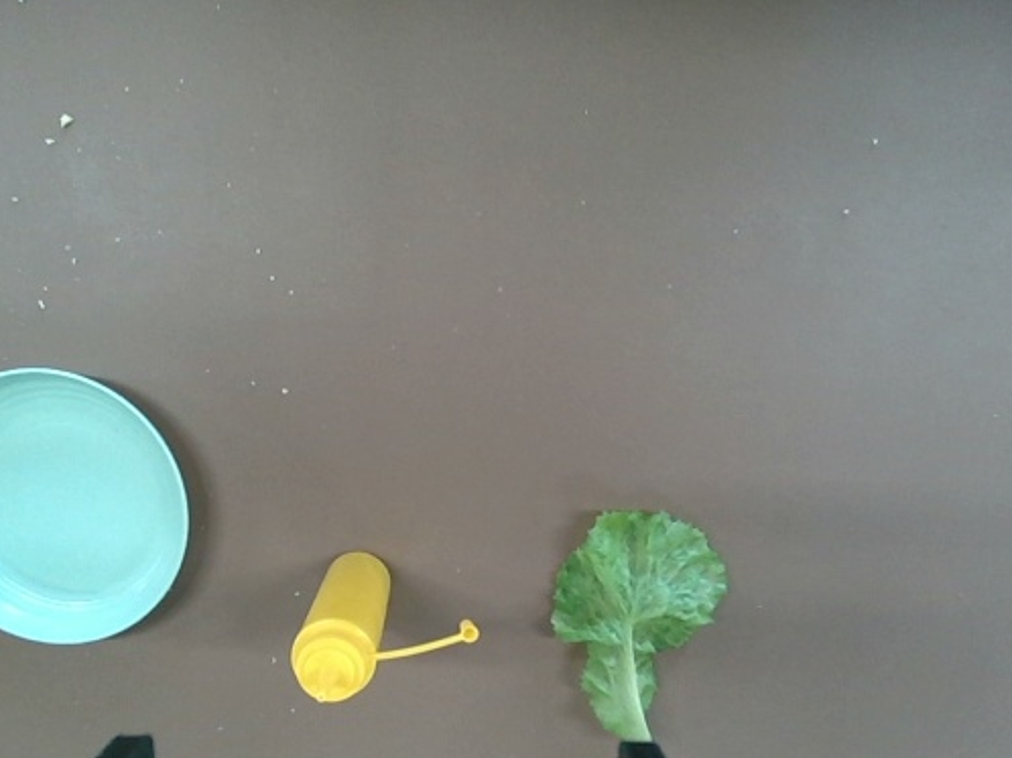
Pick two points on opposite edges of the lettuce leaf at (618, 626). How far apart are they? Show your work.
Real size ≈ 14.0 cm
Opposite edges: (586, 692), (674, 518)
Size in the image = √((674 − 586)² + (692 − 518)²) = 195 px
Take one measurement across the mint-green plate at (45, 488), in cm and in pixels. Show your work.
Real size ≈ 19.6 cm
Opposite edges: (49, 370), (49, 643)
Size in the image = 643 − 370 = 273 px
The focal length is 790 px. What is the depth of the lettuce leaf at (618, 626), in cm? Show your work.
Depth = focal length × real size / size in the image = 790 × 14.0 / 195 = 56.7 cm
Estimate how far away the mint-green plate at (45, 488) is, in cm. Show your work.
Depth = focal length × real size / size in the image = 790 × 19.6 / 273 = 56.7 cm
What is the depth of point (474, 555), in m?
0.568
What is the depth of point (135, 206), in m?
0.530
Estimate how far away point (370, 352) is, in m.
0.543
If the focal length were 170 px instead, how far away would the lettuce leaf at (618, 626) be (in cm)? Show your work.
Depth = focal length × real size / size in the image = 170 × 14.0 / 195 = 12.2 cm
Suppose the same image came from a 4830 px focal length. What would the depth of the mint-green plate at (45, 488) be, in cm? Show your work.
Depth = focal length × real size / size in the image = 4830 × 19.6 / 273 = 346.8 cm
